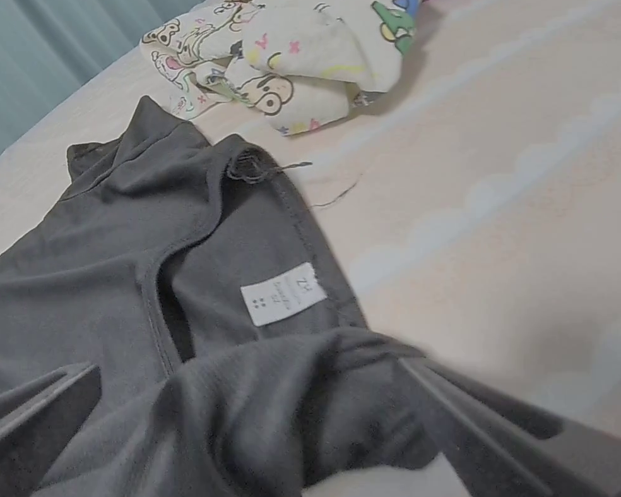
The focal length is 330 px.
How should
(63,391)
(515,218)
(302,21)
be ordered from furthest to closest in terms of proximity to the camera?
(302,21), (515,218), (63,391)

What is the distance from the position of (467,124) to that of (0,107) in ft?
6.42

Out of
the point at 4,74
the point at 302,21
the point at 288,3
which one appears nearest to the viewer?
the point at 302,21

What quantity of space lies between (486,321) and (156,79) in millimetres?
540

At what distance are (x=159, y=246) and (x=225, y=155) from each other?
0.223 ft

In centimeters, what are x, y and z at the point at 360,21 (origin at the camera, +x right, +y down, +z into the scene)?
(3.4, -12.5, 16.0)

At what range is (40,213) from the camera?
0.32 metres

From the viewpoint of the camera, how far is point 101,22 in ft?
3.29

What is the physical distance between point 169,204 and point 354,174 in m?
0.12

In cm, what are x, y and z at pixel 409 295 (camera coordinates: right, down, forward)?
(3.7, 1.8, 12.4)

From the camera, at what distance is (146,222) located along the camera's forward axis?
0.19 meters

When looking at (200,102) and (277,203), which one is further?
(200,102)

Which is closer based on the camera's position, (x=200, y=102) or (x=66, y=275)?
(x=66, y=275)

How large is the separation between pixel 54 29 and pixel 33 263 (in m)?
1.46

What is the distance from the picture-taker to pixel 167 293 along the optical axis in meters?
0.16

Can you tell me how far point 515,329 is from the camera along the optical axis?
10.3 centimetres

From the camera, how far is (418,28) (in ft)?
0.75

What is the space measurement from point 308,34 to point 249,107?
0.11 m

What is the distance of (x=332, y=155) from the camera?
0.593 ft

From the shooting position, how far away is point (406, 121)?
0.571ft

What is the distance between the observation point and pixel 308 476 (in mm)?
98

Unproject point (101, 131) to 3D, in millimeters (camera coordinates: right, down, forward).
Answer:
(-308, -172, 400)

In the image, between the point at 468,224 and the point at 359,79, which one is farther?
the point at 359,79
